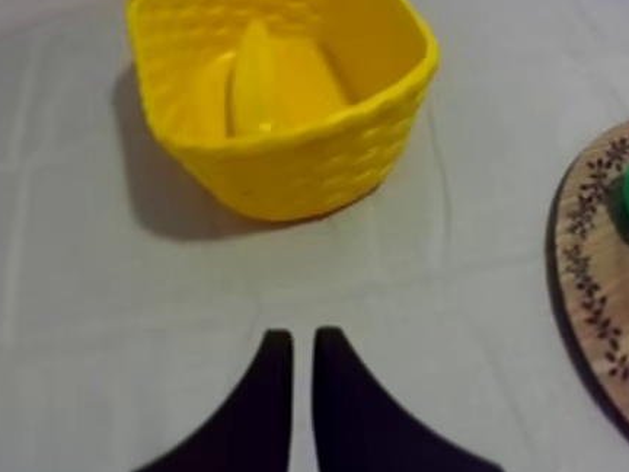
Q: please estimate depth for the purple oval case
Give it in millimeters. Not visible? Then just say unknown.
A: unknown
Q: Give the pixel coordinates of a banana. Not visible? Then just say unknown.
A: (255,80)
